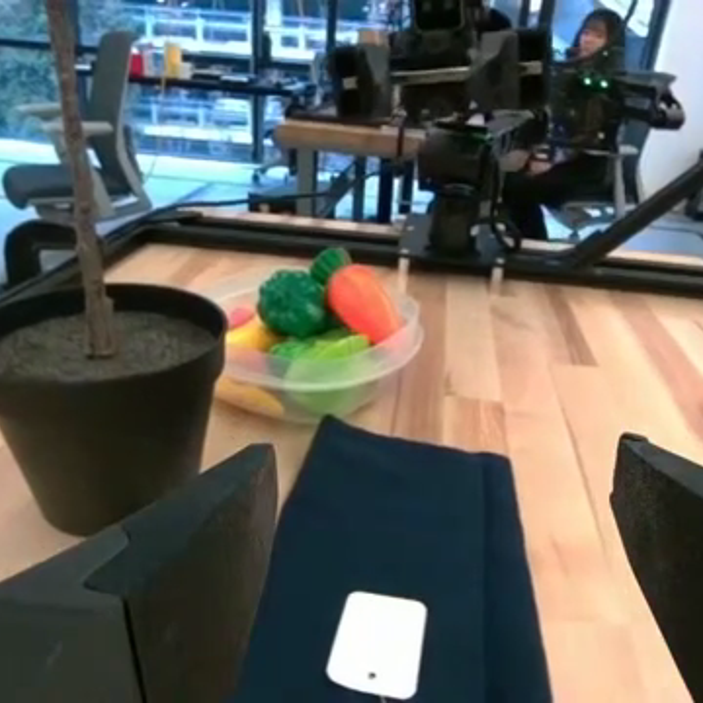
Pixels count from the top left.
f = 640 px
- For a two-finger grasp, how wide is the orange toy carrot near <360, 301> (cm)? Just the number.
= 3.8
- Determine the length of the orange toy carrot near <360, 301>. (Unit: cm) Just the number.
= 6.0
